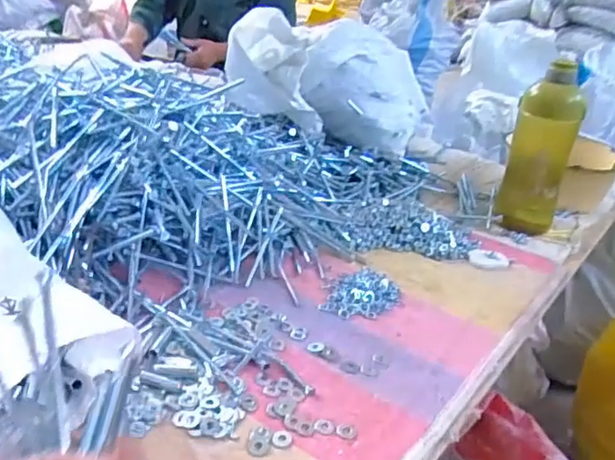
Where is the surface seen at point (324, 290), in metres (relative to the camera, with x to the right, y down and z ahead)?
(0.023, 0.080, 0.759)

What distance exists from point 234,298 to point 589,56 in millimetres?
1649

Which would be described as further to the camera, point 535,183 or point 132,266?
point 535,183

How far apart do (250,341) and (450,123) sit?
132.7 cm

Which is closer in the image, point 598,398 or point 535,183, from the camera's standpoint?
point 535,183

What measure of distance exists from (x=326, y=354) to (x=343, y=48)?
655 millimetres

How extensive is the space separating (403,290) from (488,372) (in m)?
0.170

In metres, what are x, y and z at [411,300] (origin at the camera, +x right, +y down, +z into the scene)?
(0.137, 0.093, 0.756)

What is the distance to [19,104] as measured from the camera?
820 mm

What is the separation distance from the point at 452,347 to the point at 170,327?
0.328 meters

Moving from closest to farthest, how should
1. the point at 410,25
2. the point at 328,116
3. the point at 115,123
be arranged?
the point at 115,123 → the point at 328,116 → the point at 410,25

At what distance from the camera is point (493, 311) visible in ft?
2.495

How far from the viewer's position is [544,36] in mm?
2309

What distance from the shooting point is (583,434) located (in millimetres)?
1089

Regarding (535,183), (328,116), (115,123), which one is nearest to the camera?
(115,123)

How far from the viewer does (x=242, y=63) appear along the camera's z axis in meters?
0.991

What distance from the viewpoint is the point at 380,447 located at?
21.17 inches

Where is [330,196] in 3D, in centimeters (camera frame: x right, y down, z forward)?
(4.0, -5.7, 97.5)

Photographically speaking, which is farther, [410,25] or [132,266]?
[410,25]

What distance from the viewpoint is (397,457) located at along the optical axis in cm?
52.6

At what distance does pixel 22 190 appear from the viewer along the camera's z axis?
745mm

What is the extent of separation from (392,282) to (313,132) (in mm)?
432

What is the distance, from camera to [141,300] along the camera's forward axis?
0.692 metres
